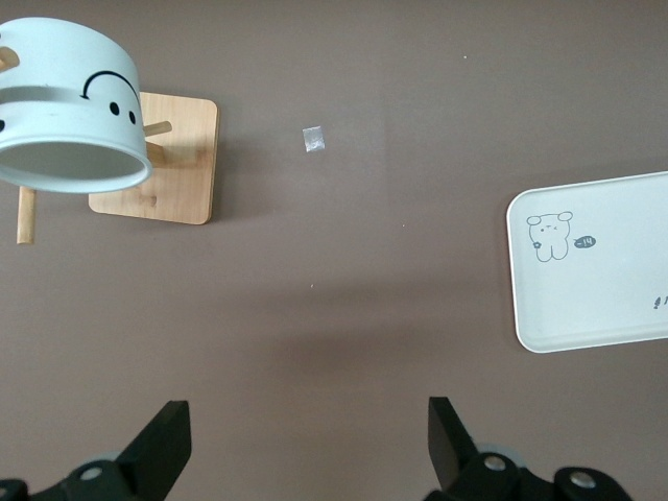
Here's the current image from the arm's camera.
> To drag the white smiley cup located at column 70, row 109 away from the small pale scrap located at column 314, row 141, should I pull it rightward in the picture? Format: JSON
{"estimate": "no"}
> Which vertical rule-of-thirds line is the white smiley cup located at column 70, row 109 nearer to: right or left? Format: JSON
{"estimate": "left"}
